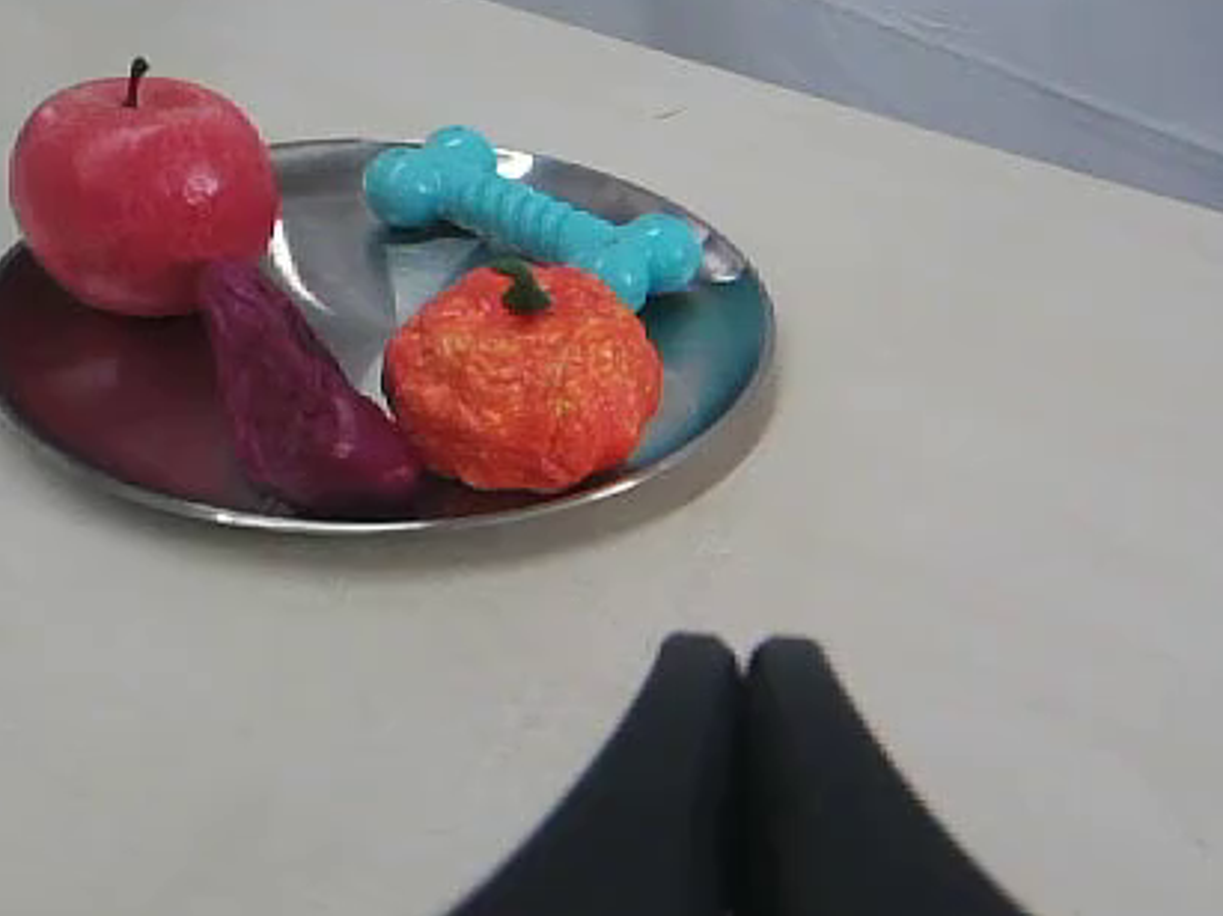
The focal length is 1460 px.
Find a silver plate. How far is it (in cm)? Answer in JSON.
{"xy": [111, 391], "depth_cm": 45.8}
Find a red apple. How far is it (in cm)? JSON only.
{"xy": [138, 179], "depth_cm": 46.3}
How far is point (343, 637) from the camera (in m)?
0.383
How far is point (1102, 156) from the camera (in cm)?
109.4
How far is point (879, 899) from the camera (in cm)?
7.7
